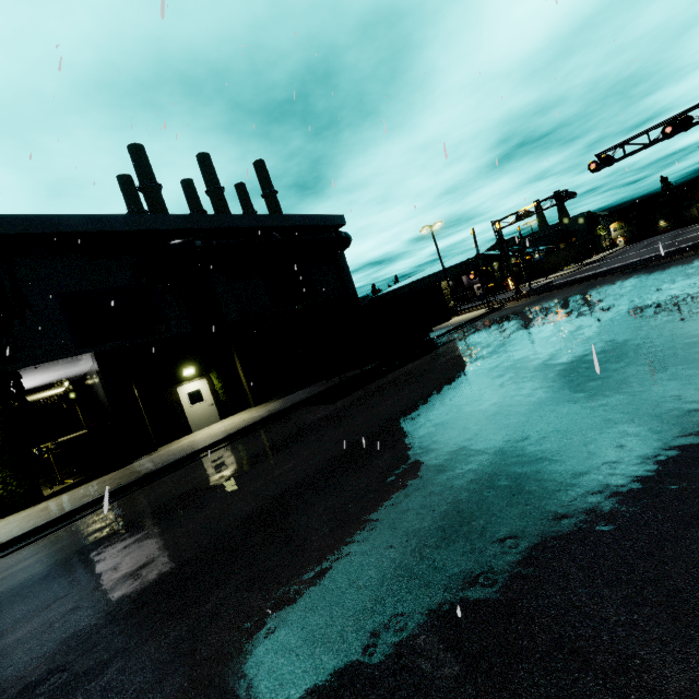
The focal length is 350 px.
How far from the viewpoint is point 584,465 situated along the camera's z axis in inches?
183

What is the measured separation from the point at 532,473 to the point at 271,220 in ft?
67.7

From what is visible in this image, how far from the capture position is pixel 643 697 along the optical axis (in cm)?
215

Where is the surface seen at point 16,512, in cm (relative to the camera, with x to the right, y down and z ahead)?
(-1183, 581, 1243)

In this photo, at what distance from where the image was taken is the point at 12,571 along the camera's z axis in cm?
770

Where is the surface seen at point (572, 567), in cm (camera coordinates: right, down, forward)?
(204, 199, 320)

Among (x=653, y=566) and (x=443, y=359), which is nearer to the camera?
(x=653, y=566)

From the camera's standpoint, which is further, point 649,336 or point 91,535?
point 649,336

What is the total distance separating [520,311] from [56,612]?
26.5 m

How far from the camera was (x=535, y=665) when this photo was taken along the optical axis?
2.51 metres

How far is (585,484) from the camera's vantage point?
427cm

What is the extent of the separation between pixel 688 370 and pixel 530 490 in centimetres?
461

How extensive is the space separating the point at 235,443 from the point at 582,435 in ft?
36.6

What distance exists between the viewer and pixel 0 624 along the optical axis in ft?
18.4

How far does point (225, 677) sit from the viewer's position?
3.26 metres

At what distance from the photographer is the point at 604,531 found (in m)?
3.48

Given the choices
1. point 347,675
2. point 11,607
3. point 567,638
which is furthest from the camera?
point 11,607

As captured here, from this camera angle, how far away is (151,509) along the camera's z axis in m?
8.76

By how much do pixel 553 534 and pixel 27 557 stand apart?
11190mm

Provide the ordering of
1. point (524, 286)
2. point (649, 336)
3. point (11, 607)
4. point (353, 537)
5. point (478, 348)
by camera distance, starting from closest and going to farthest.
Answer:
1. point (353, 537)
2. point (11, 607)
3. point (649, 336)
4. point (478, 348)
5. point (524, 286)

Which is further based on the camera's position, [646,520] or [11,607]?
[11,607]

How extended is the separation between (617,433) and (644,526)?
2.16 meters

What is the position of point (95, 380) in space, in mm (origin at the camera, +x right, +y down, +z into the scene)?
(-13816, 1694, 19016)
